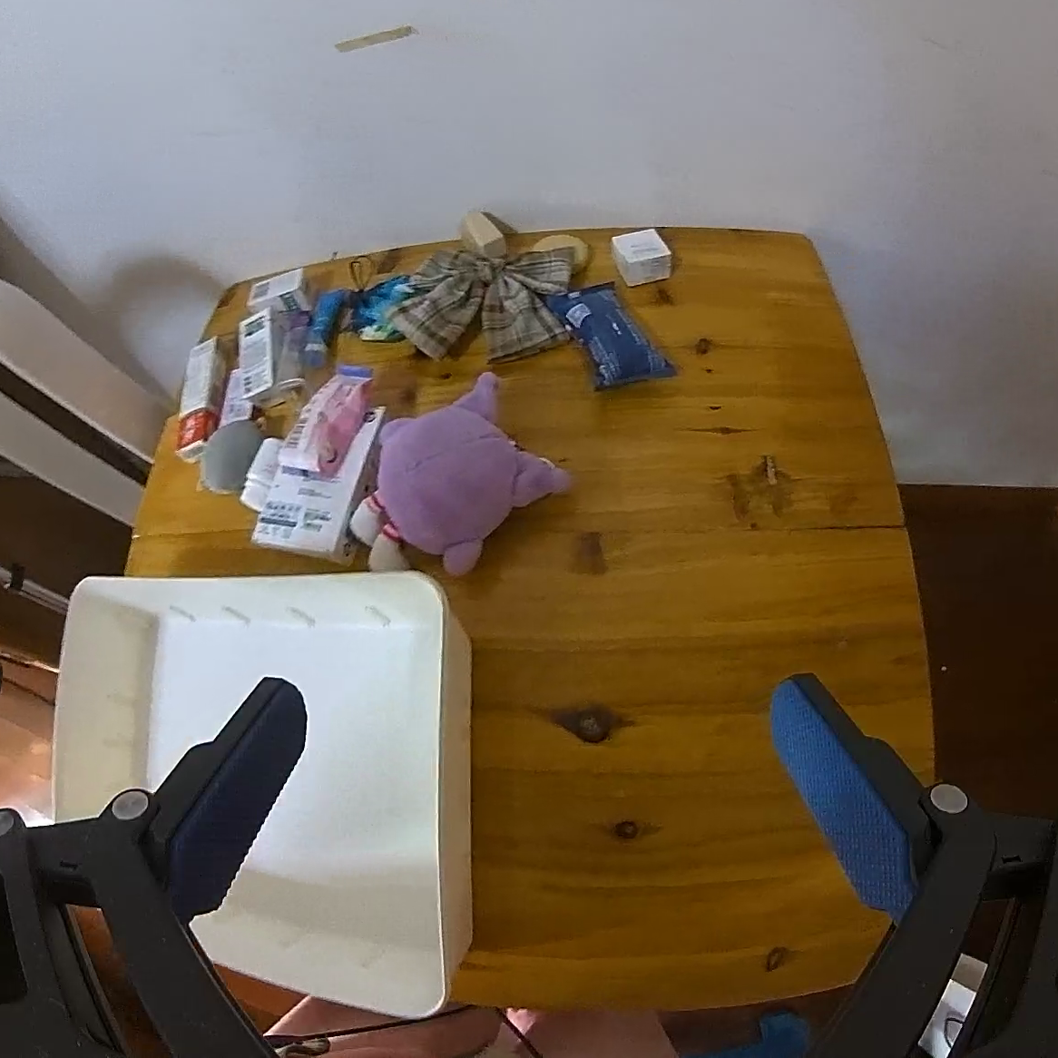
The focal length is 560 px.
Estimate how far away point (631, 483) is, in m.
0.413
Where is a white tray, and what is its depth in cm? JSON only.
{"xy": [348, 904], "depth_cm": 30.2}
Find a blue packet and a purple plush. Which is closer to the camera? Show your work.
Blue packet: pixel (621, 351), depth ≈ 42.5 cm
Purple plush: pixel (449, 478), depth ≈ 36.6 cm
Compare the depths: 36.6 < 42.5
Answer: purple plush
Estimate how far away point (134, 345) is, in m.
0.716
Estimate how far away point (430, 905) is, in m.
0.300
